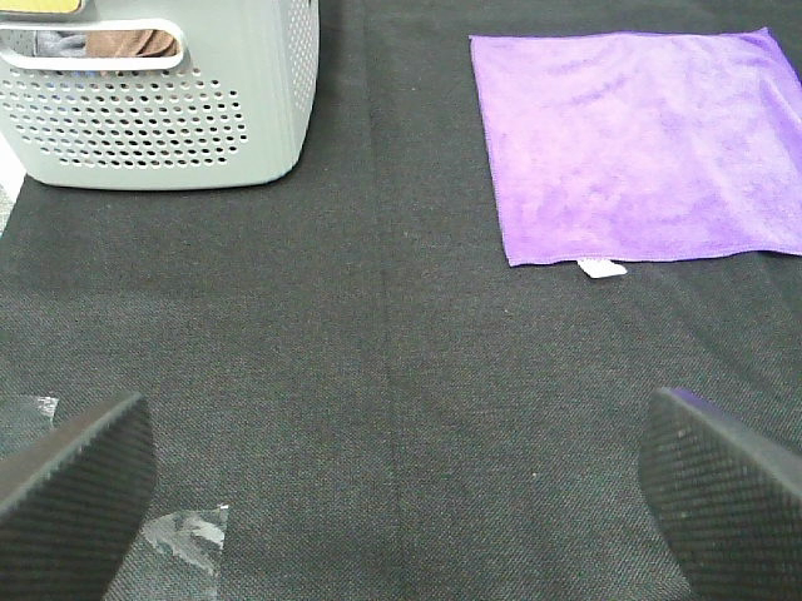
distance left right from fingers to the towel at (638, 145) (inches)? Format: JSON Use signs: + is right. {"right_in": 7.2}
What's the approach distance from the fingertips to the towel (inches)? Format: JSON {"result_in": 14.3}
